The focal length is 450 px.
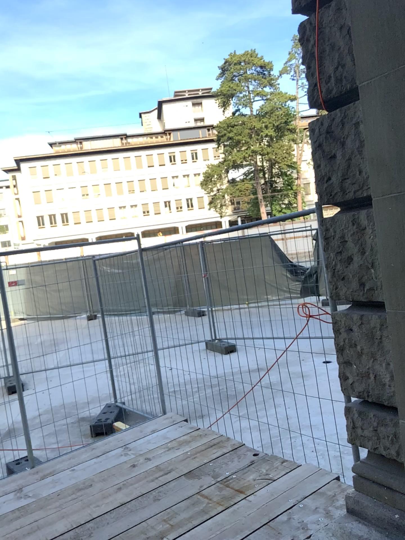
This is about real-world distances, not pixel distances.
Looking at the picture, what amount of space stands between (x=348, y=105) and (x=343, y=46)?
0.85ft

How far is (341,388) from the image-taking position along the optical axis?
2.37m

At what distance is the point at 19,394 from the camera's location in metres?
3.72

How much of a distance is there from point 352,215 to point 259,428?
2.86 meters

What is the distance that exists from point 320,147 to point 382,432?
4.75ft

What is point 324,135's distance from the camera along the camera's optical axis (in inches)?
88.4

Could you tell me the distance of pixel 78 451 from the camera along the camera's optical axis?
148 inches

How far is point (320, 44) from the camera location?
88.4 inches

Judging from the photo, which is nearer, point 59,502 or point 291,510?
point 291,510

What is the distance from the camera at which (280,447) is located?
3977 millimetres

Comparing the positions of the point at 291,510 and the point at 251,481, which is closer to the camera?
the point at 291,510

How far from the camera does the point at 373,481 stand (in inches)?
90.7

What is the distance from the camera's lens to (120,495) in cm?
295

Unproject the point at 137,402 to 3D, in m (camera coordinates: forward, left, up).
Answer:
(4.98, 0.71, -1.54)

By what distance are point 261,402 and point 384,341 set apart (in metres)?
2.97

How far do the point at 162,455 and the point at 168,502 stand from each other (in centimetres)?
66

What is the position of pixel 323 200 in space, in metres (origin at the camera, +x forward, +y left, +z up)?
(2.36, -0.63, 0.33)

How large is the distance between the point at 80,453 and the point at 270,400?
6.88ft

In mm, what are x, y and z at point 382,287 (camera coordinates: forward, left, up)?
(2006, -803, -101)

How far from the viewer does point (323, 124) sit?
88.7 inches
